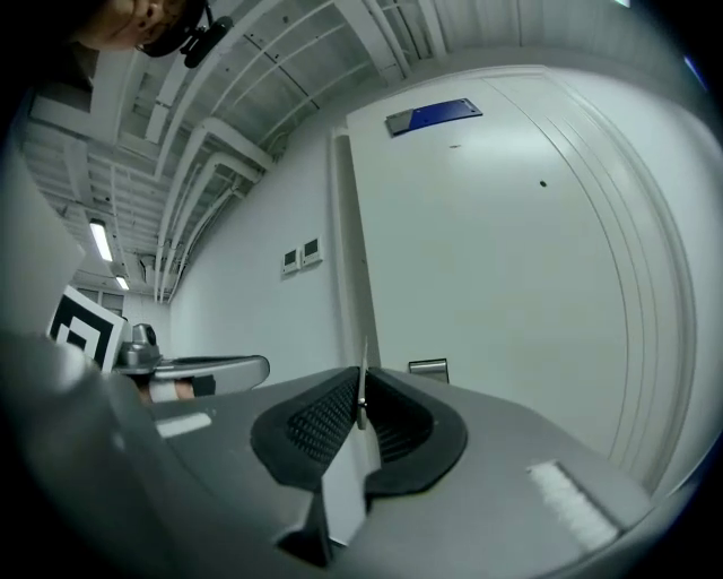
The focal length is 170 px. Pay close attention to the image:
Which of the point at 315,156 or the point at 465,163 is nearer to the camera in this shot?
the point at 465,163

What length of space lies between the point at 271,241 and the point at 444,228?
2.268ft

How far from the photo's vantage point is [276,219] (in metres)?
0.70

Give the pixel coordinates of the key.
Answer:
[362, 385]

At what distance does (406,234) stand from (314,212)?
1.292ft

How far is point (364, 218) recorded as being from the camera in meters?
0.39

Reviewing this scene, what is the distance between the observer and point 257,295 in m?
0.69

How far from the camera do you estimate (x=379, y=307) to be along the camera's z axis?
347 millimetres

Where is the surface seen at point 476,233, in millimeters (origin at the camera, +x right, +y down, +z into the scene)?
(216, -101, 291)

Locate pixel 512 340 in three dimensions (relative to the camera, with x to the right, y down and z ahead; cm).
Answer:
(25.9, 9.8, 23.8)

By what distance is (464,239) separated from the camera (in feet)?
0.98

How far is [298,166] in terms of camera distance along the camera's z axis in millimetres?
705

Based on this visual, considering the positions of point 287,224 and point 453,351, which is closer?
point 453,351

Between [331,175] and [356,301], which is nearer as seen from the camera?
[356,301]

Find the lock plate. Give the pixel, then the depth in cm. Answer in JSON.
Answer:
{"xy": [428, 369], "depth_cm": 28.8}

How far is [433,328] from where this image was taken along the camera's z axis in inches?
11.76

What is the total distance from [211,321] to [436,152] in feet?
5.07

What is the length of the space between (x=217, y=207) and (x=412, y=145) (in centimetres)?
142.5

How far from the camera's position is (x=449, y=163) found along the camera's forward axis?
329mm
